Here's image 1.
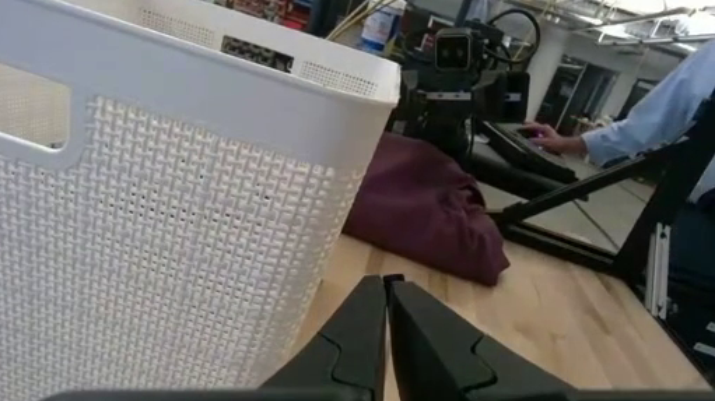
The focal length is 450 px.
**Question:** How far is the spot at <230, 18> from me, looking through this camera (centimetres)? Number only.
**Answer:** 48.0

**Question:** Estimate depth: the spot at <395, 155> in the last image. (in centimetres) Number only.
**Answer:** 54.3

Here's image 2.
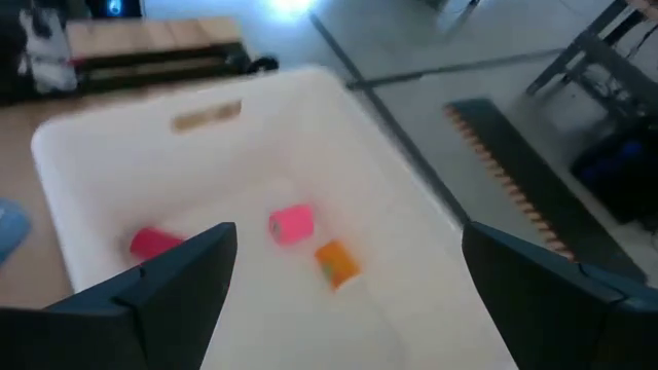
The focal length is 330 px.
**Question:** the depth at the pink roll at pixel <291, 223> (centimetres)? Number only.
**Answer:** 47.6

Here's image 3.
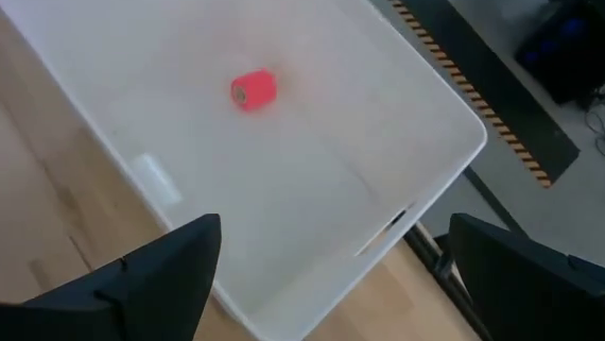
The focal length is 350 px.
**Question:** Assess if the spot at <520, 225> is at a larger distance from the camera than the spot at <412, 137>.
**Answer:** Yes.

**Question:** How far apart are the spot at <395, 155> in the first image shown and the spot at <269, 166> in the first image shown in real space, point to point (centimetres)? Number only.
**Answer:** 40.0

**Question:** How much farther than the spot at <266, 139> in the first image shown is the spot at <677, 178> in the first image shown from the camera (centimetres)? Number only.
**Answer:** 51.4

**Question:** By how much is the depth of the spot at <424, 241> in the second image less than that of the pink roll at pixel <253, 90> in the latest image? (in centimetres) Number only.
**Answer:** 12.4

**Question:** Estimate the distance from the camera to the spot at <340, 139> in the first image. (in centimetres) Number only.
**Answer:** 15.0

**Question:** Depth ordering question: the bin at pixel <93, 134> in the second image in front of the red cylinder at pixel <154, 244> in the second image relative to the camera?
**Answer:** Yes.

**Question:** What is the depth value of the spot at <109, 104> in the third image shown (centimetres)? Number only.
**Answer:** 46.4

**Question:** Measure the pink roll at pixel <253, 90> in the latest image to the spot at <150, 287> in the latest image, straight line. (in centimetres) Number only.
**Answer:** 45.2

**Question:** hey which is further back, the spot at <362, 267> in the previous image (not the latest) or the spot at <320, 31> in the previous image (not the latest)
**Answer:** spot at <320, 31> in the previous image (not the latest)

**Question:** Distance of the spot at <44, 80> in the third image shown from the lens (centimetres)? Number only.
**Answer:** 46.5

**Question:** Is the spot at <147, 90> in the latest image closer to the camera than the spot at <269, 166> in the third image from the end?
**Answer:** No.

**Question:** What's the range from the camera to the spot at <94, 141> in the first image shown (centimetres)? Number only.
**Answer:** 15.6

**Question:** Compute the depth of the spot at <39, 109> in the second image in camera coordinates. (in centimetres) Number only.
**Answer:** 51.5

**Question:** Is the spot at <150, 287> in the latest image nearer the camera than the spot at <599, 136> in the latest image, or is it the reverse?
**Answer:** spot at <150, 287> in the latest image

